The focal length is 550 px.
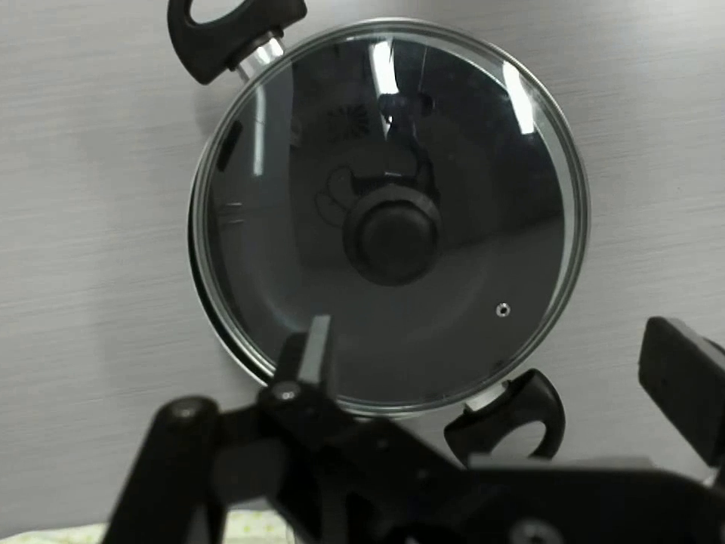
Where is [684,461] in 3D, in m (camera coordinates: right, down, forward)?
(0.299, 0.176, 0.502)

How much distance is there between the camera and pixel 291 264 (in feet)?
1.178

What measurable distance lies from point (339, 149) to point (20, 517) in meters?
0.393

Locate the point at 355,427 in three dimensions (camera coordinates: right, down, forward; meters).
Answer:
(-0.001, 0.028, 0.098)

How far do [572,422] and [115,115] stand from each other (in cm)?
45.3

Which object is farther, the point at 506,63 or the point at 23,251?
the point at 23,251

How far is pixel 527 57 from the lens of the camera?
442mm

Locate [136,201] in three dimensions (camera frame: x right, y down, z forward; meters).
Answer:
(-0.171, -0.054, 0.428)

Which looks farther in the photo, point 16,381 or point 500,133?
point 16,381

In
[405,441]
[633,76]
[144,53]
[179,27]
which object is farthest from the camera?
[633,76]

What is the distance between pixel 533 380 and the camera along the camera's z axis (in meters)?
0.381

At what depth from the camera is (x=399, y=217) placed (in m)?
0.295

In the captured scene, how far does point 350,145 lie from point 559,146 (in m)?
0.130

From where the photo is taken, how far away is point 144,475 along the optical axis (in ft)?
0.303

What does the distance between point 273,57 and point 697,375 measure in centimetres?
28.8

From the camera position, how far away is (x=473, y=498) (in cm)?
7.9

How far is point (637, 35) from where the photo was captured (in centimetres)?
44.6

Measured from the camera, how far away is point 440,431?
1.502ft

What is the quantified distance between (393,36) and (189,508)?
30.5cm

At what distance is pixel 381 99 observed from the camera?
1.118 ft

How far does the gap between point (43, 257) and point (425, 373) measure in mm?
301

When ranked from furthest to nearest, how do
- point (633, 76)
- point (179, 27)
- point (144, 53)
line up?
point (633, 76) > point (144, 53) > point (179, 27)

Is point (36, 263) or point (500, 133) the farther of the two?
point (36, 263)
